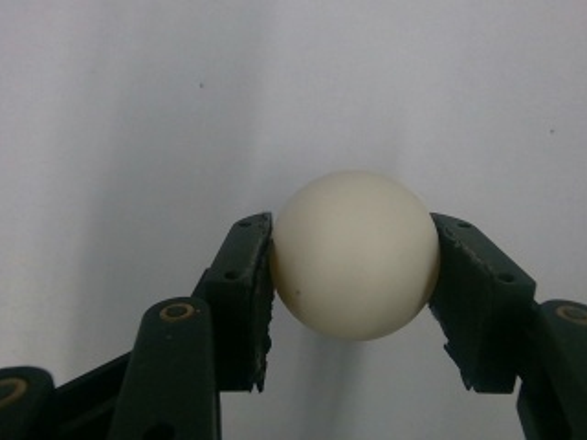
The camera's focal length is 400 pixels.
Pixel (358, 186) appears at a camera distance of 8.3 cm.
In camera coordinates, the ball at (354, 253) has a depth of 7.2 cm.
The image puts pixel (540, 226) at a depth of 13.9 cm.
